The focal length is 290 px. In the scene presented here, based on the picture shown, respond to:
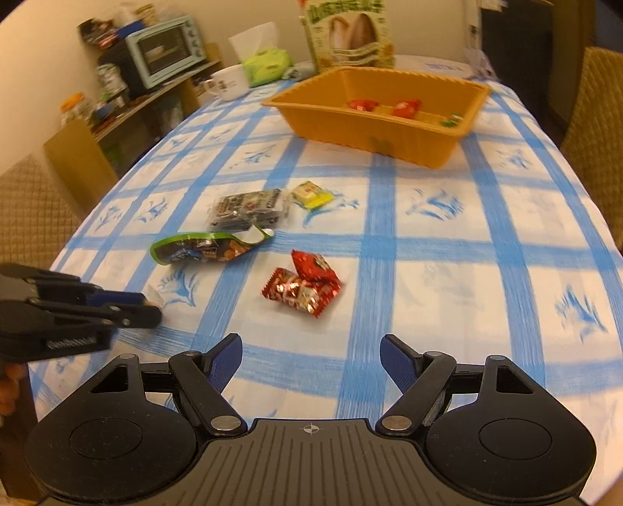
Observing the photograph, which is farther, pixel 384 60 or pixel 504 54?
pixel 504 54

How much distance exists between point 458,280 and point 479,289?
0.74 inches

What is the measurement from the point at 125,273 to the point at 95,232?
0.560ft

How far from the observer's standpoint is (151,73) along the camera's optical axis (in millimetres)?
907

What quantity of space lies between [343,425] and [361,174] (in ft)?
0.949

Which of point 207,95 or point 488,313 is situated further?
point 207,95

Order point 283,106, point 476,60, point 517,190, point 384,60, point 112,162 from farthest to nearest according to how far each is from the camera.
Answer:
1. point 112,162
2. point 384,60
3. point 476,60
4. point 283,106
5. point 517,190

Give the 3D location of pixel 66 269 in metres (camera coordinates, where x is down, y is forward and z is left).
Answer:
(0.000, 0.328, 0.374)

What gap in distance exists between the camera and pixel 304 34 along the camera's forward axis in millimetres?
1019

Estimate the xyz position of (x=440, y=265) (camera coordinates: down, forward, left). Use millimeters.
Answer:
(-3, 213, -101)

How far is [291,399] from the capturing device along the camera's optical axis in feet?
0.564

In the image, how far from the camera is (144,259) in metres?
0.290

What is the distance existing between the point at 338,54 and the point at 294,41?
31.94 inches

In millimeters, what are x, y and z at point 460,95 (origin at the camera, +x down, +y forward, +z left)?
(-257, 334, -220)

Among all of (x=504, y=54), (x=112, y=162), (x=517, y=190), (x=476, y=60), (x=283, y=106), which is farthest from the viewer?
(x=112, y=162)

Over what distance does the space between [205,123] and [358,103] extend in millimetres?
358

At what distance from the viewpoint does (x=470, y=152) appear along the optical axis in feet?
1.000

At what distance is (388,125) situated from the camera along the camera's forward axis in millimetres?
273

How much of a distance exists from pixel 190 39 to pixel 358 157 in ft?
4.587

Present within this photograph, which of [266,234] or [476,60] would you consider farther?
[476,60]

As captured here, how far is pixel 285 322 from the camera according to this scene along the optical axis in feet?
0.685

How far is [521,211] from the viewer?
9.08 inches

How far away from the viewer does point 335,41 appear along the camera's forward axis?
0.493 metres
